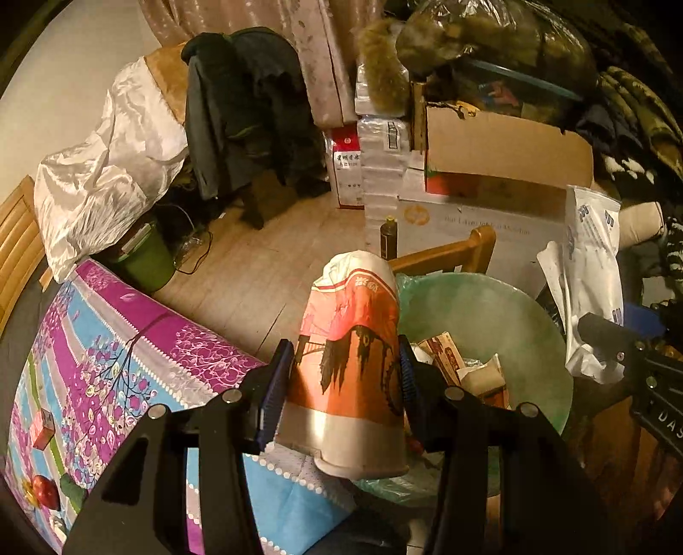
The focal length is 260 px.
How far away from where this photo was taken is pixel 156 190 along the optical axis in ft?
3.15

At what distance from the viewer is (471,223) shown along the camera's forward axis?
0.58 metres

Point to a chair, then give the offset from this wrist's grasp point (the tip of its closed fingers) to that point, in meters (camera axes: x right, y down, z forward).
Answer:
[448, 252], offset (0.146, -0.077, 0.212)

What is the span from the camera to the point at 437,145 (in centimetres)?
42.9

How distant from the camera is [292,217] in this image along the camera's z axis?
138.1 cm

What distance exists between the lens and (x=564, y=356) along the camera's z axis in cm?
20.4

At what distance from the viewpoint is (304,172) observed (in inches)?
50.92

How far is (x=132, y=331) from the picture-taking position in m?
0.33

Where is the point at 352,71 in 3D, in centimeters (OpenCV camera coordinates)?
(3.5, -88.9, 84.0)

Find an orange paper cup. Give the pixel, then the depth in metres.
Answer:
[352,359], 0.078 metres

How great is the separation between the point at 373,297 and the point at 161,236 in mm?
1412

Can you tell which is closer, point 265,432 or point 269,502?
point 265,432

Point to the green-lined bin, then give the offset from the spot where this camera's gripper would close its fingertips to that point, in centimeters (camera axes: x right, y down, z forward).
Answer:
(512, 316), offset (21.3, 0.7, 14.9)

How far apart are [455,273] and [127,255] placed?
1.29 meters

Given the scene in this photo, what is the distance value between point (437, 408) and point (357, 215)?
130.5cm

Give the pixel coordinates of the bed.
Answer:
(128, 363)

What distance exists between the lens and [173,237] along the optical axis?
1.21m

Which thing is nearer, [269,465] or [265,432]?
[265,432]

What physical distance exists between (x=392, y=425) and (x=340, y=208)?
137.1 cm

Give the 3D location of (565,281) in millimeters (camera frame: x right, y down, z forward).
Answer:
(174, -1, 152)
